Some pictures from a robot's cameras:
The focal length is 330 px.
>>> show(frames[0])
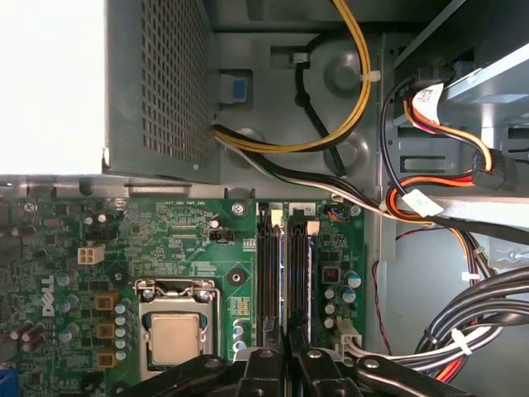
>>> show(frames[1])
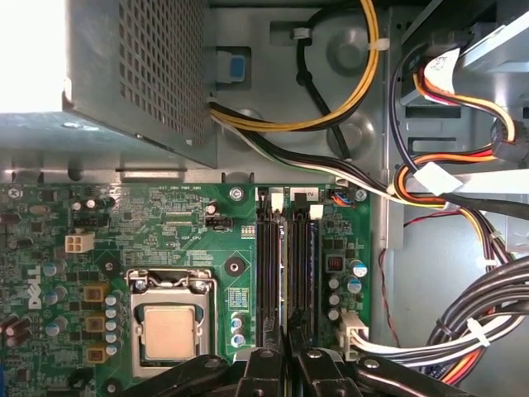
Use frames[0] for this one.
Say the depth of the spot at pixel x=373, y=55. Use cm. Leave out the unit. 20.5
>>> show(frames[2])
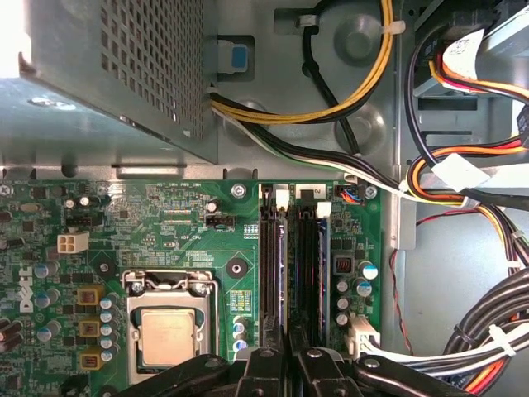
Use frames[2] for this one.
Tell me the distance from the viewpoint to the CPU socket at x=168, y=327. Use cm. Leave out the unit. 17.9
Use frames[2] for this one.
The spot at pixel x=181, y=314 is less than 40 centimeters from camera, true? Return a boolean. true
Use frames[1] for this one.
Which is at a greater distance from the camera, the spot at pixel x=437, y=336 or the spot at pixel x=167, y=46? spot at pixel x=437, y=336
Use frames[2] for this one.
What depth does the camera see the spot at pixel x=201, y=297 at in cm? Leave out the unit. 18.0
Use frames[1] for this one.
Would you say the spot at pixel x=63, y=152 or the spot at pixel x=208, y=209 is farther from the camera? spot at pixel x=208, y=209
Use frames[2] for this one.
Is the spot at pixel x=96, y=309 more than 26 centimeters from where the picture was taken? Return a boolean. false
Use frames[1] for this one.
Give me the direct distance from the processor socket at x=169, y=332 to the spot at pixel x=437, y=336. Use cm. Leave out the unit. 14.2
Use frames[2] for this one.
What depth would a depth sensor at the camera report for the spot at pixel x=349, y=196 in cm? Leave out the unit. 18.0
